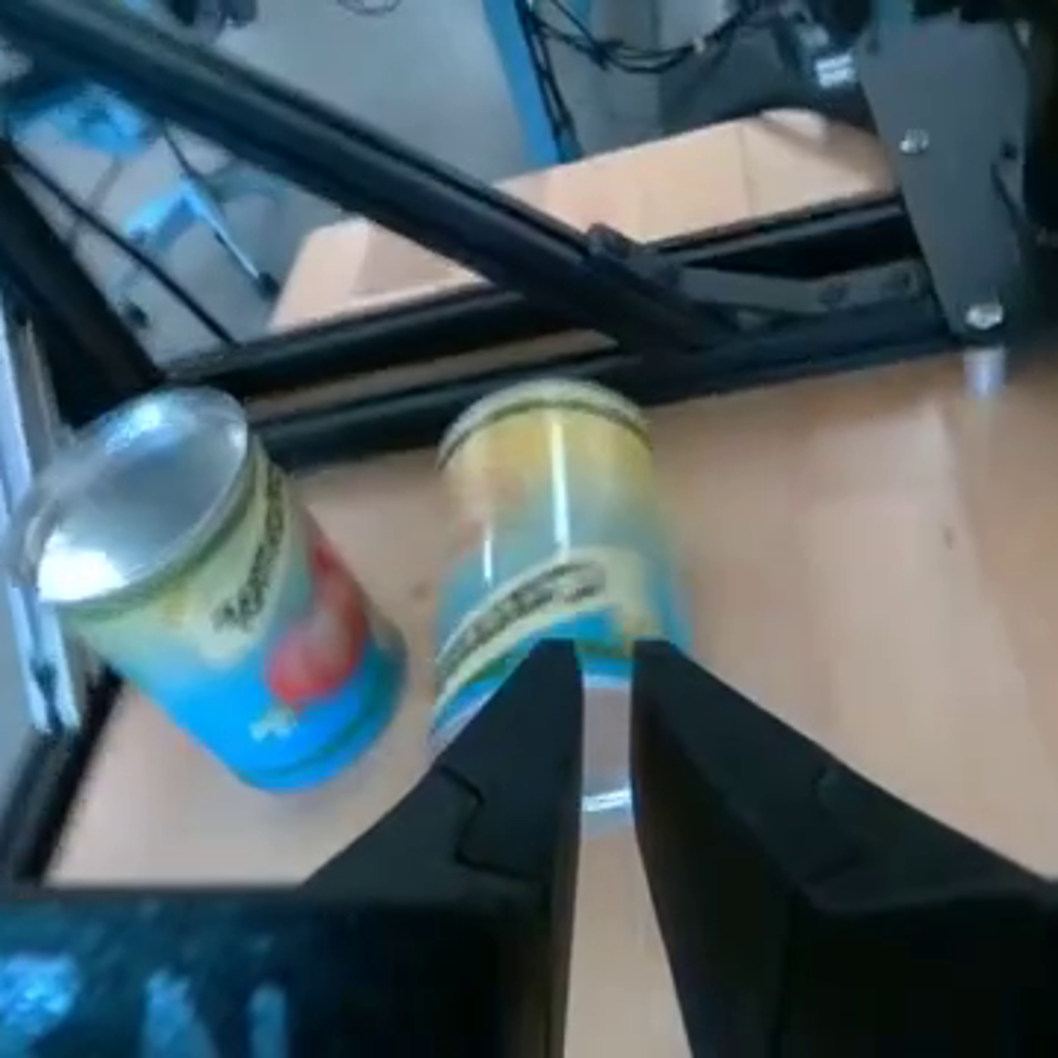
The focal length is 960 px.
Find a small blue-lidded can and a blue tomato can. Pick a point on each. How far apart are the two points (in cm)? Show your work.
Small blue-lidded can: at (166, 545), depth ≈ 22.0 cm
Blue tomato can: at (559, 574), depth ≈ 21.3 cm
Difference in the image plane ≈ 9.1 cm
Depth difference = 22.0 − 21.3 = 0.7 cm
Straight-line distance = √(difference in the image plane² + depth difference²) = √(9.1² + 0.7²) = 9.1 cm
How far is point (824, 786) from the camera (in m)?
0.069
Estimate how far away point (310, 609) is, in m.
0.255
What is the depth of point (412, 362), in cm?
39.5
